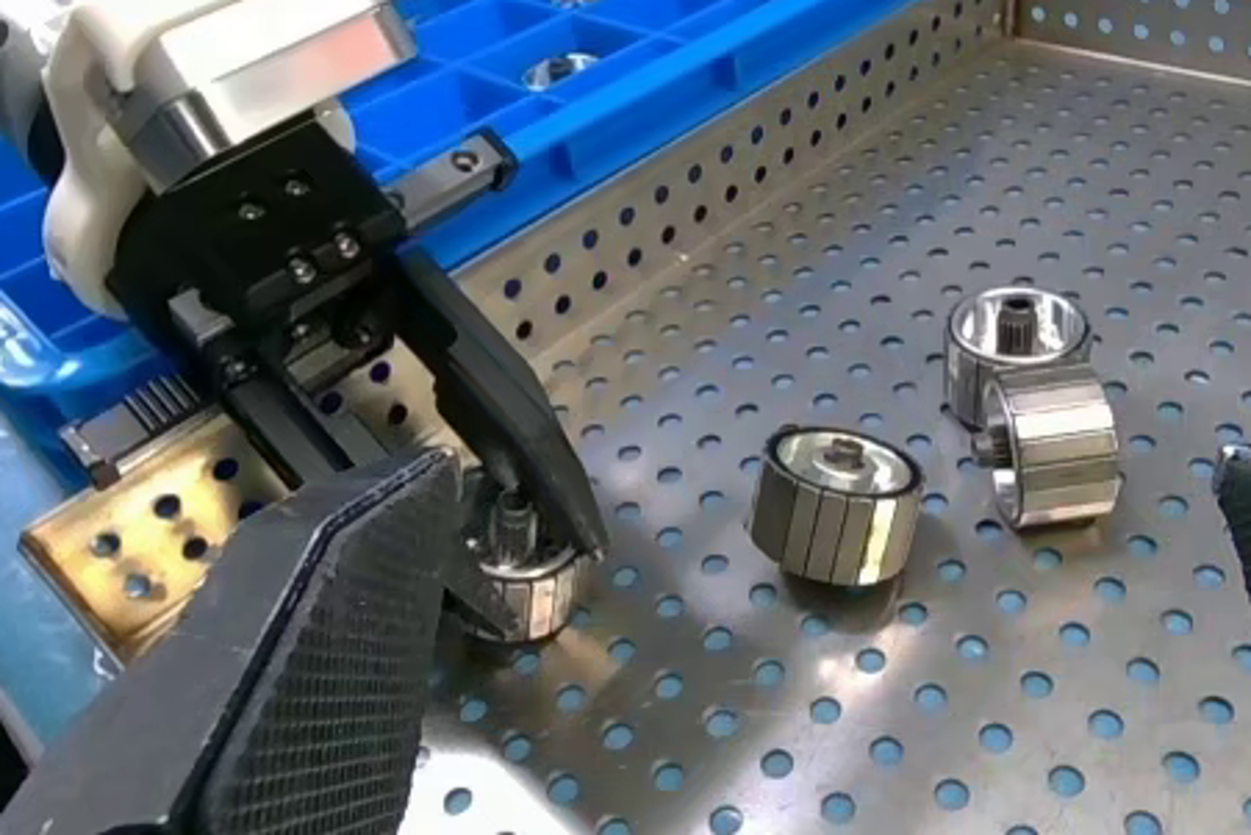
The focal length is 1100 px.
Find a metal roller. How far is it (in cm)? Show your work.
Position in the image: (833, 506)
Edge pixels: (758, 488), (912, 524)
Size in pixels = sqrt((912 - 758)^2 + (524 - 488)^2) = 158 px
Physical size: about 3.2 cm
Depth = focal length * physical size / size in pixels = 1100 * 3.2 / 158 = 22.3 cm
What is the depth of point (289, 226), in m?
0.216
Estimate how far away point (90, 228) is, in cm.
20.6
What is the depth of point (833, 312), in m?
0.321
